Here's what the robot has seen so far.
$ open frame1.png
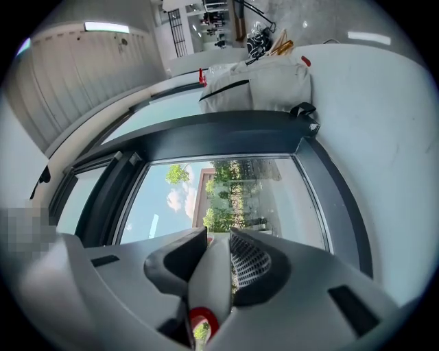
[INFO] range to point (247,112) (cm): 27.4
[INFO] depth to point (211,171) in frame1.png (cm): 35.5
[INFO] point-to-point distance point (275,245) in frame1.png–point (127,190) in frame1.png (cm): 41.6
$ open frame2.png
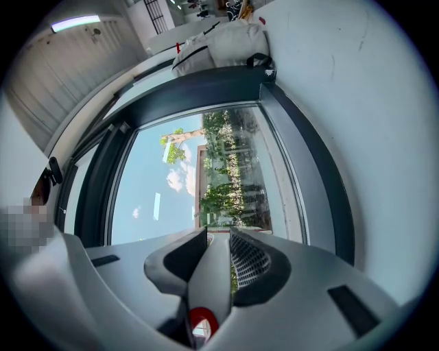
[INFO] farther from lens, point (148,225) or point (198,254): point (148,225)
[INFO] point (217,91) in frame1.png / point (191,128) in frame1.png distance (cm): 16.3
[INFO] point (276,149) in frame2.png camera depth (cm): 26.8
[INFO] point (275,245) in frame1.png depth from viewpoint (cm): 5.9
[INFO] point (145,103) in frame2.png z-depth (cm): 29.7
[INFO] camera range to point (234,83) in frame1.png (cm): 25.1
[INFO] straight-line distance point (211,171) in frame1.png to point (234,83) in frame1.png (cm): 29.6
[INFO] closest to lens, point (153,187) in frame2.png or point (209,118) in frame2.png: point (153,187) in frame2.png
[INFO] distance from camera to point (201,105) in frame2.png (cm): 34.5
